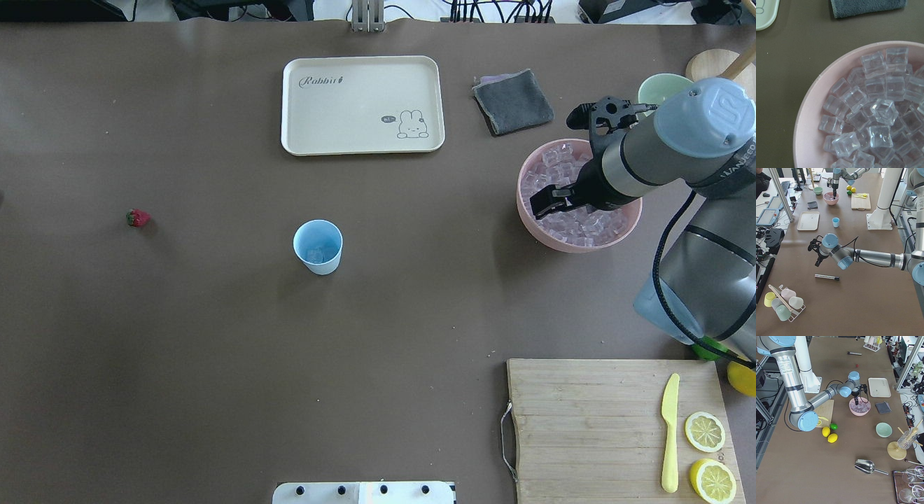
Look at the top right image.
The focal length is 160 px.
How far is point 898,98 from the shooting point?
18.6 cm

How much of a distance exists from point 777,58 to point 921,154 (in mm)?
251

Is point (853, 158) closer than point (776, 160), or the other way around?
point (853, 158)

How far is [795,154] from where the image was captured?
15.4 cm

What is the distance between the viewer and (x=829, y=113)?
207 millimetres

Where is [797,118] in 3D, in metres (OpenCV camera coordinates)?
(-0.042, 0.034, 0.159)

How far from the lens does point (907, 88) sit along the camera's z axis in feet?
0.601

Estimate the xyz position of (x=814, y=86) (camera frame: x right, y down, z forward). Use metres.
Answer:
(-0.026, 0.002, 0.163)

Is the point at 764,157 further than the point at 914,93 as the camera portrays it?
Yes

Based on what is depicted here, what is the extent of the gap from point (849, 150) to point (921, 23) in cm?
23.1

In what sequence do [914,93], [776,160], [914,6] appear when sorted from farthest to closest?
1. [914,6]
2. [776,160]
3. [914,93]

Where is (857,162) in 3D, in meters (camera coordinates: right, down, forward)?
(0.021, 0.093, 0.192)

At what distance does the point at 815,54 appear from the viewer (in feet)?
0.894

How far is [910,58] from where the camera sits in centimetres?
18.0

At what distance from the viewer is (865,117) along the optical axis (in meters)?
0.194

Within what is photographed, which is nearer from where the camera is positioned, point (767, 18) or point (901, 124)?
point (901, 124)

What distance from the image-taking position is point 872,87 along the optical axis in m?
0.192

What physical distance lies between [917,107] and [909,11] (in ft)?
0.582

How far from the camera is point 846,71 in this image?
0.194m

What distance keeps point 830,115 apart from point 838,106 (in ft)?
0.059

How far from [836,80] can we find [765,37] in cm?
17.1

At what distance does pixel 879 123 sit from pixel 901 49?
3.41 inches

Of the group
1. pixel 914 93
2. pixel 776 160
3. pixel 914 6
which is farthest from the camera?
pixel 914 6
